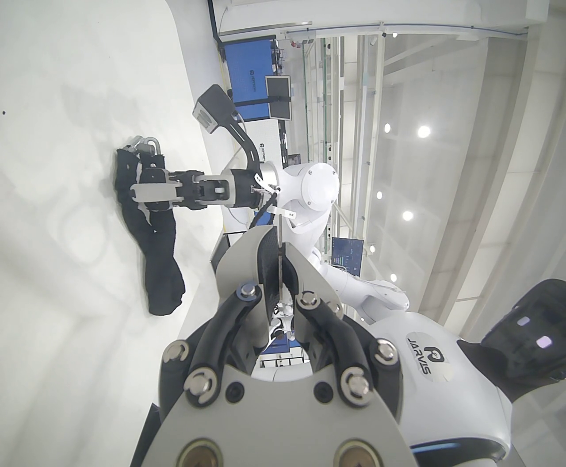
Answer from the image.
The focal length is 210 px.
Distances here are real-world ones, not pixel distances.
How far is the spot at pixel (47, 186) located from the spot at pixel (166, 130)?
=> 293 mm
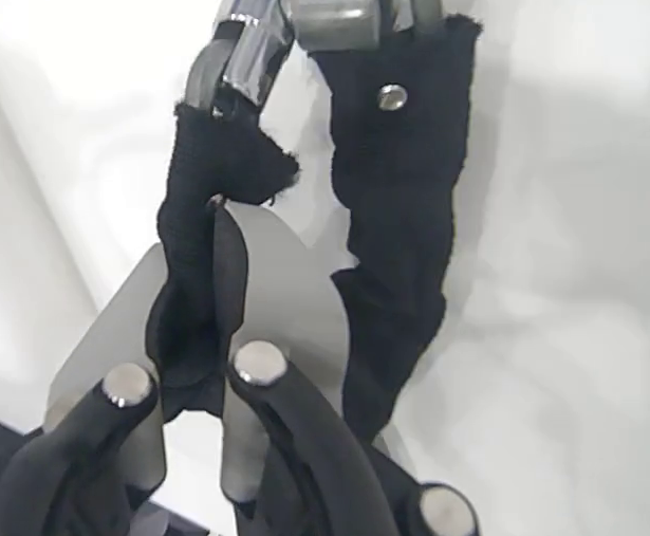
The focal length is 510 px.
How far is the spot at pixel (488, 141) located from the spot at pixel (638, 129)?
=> 30 mm
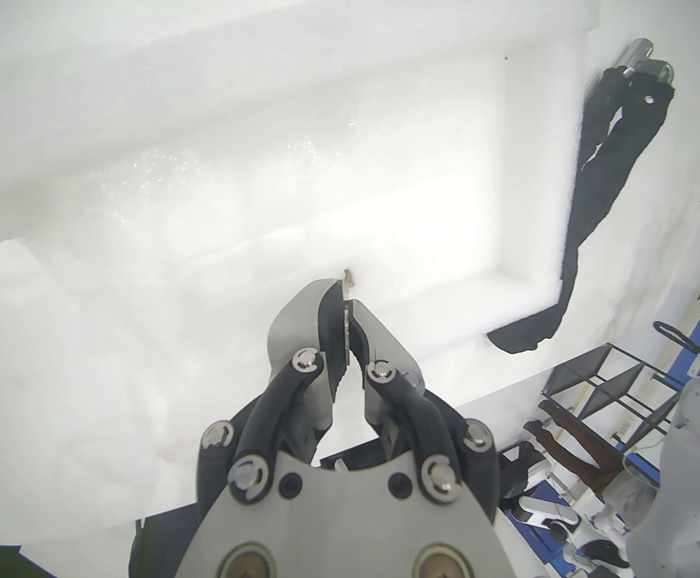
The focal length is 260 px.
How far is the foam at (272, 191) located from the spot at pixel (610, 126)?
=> 281 mm
